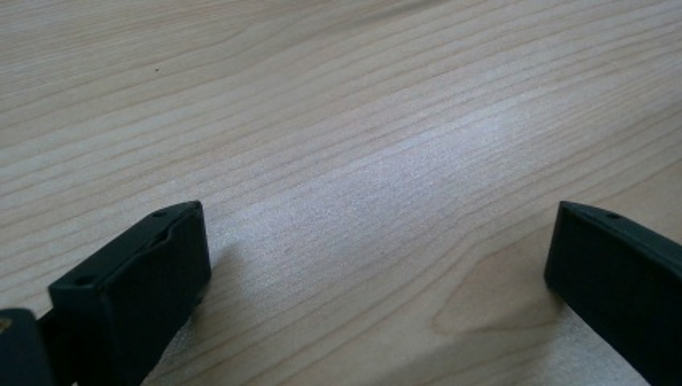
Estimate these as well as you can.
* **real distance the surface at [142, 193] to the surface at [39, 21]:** 10.2 centimetres.
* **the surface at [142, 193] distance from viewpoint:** 11.0 centimetres.
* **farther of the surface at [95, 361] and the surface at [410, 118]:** The surface at [410, 118].
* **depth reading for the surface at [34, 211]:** 10.7 centimetres.
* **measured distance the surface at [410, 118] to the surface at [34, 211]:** 12.5 centimetres.
